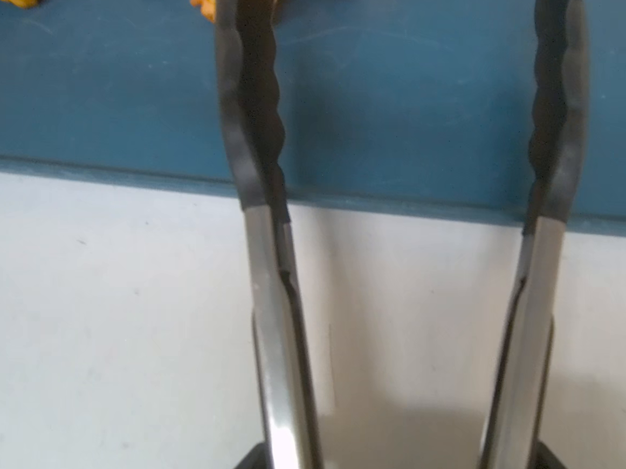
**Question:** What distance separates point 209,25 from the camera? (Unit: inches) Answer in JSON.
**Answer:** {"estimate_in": 6.6}

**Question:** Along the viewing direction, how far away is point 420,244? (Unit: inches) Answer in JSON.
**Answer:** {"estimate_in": 4.6}

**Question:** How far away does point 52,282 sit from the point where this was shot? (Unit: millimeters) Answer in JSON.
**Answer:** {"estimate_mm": 137}

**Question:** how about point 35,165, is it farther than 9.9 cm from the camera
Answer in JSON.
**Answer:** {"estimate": true}

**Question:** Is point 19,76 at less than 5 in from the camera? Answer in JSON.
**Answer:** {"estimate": false}

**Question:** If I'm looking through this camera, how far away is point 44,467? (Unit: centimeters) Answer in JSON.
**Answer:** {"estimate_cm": 11.6}

